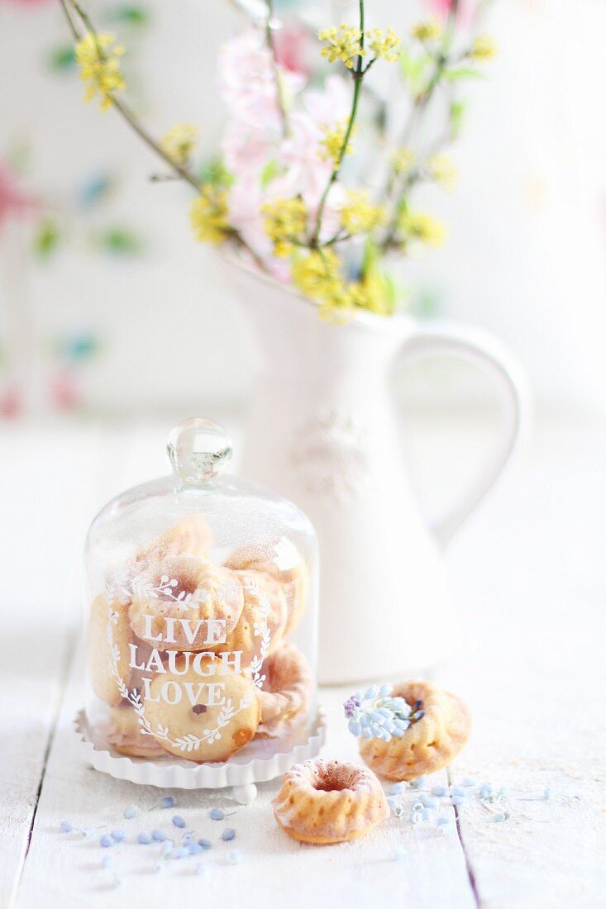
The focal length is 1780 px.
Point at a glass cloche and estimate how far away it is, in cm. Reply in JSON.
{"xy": [201, 624], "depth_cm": 75.3}
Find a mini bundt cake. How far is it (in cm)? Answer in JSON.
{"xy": [329, 801], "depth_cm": 73.5}
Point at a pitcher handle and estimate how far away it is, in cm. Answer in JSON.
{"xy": [512, 403], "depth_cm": 92.6}
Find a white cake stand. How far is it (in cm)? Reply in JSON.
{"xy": [207, 774], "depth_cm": 76.5}
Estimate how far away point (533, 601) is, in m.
1.034
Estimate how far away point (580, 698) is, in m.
0.888
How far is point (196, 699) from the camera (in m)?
0.757
